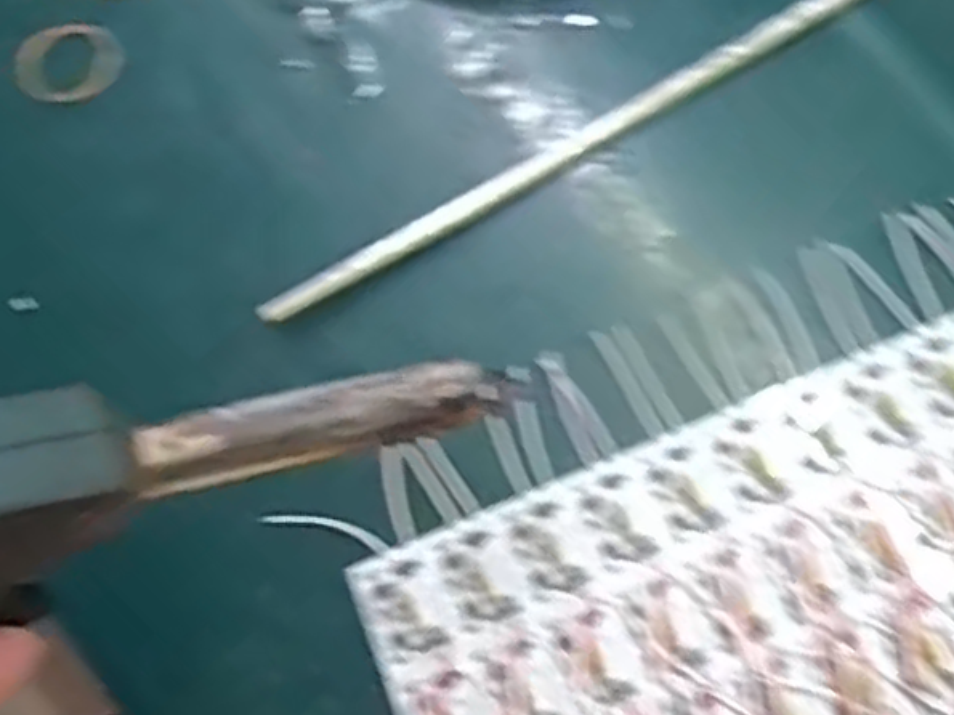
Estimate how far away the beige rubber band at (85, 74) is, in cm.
36.8
